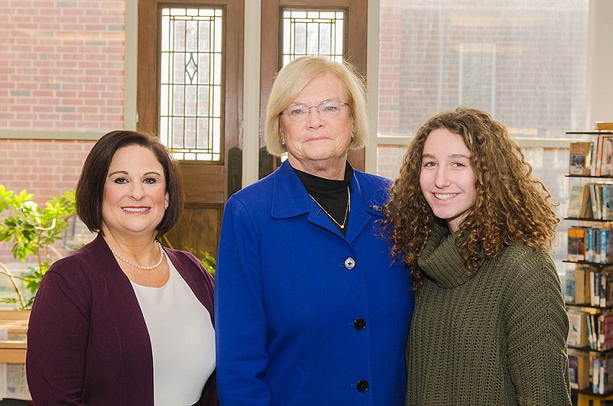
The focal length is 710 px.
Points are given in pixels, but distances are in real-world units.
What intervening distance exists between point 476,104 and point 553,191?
34.6 inches

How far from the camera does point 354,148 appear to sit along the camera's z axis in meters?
2.28

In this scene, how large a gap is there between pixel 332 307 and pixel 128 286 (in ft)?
1.95

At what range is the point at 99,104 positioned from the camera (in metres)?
5.00

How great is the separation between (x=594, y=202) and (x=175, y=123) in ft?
9.51

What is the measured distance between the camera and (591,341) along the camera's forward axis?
470cm

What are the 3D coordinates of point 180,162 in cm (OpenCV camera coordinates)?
(-88, -28, 493)

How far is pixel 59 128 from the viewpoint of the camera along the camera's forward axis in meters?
5.00

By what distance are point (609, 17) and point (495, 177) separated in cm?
386

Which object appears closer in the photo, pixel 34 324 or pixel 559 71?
pixel 34 324

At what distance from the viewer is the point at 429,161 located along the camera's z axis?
6.52ft

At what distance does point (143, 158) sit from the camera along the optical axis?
213 centimetres

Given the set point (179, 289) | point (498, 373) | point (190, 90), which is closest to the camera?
point (498, 373)

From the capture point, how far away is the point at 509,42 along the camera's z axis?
514cm

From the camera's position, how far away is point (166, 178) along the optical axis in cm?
223

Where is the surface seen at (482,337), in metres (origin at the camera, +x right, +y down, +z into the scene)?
(0.46, 0.35, 1.84)

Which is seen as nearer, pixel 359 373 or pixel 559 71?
pixel 359 373

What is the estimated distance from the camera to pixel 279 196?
203cm

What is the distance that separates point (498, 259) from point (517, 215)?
13 centimetres

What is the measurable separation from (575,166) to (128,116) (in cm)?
307

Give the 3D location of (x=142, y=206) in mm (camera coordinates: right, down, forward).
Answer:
(-488, 9, 2109)

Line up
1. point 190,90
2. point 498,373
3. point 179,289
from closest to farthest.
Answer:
1. point 498,373
2. point 179,289
3. point 190,90

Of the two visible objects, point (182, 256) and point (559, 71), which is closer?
point (182, 256)
